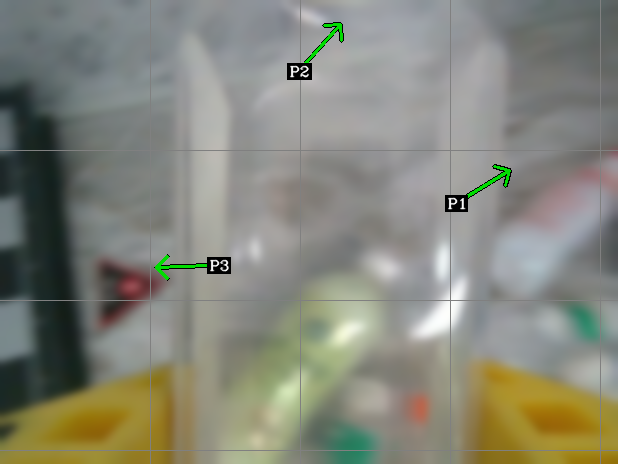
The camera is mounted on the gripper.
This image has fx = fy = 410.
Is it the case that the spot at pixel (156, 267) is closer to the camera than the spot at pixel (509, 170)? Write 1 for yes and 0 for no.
1
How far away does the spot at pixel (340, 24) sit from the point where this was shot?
0.256 meters
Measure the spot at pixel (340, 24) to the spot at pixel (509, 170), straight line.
0.240 meters
